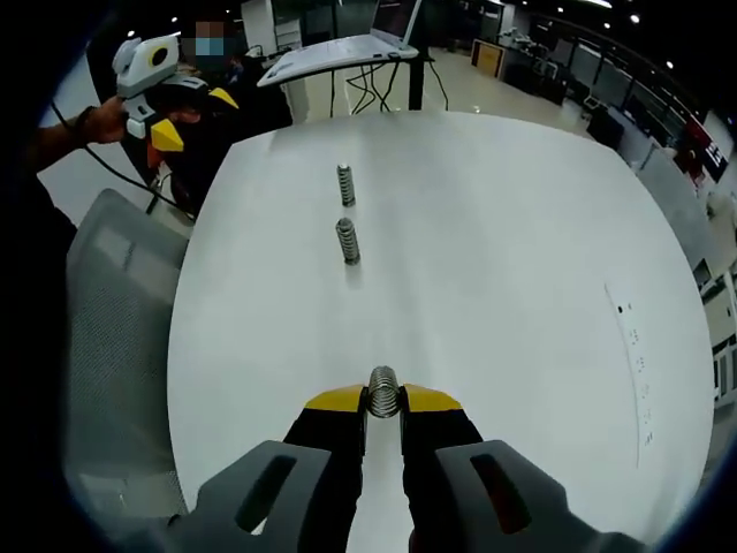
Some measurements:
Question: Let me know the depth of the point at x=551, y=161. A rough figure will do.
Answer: 351 millimetres.

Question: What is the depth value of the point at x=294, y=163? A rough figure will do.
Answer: 337 millimetres.

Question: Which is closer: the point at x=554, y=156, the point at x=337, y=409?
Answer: The point at x=337, y=409.

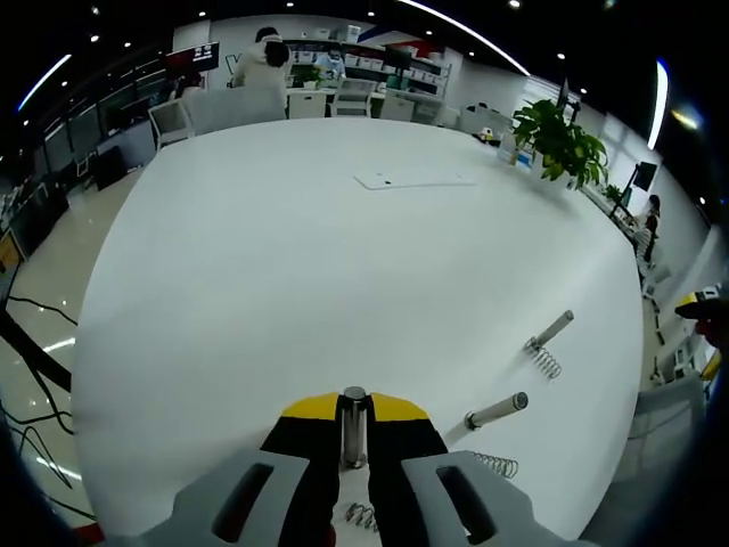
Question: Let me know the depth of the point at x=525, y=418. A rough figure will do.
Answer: 150 millimetres.

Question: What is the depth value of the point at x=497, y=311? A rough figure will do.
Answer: 228 millimetres.

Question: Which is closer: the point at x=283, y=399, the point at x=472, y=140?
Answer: The point at x=283, y=399.

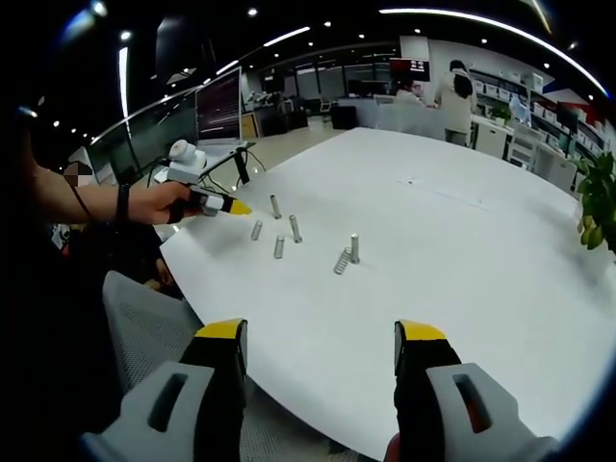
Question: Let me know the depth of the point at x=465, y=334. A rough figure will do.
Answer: 206 millimetres.

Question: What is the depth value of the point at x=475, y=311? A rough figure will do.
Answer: 226 millimetres.

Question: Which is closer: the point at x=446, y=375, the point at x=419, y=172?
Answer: The point at x=446, y=375.

